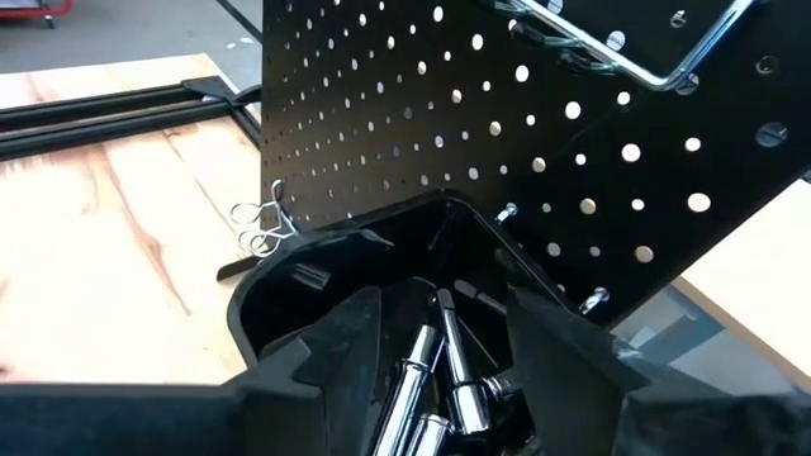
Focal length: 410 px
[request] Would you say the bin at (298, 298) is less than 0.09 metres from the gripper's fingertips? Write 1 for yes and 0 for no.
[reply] 1
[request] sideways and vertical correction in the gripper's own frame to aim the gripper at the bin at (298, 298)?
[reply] left by 0.051 metres; down by 0.022 metres
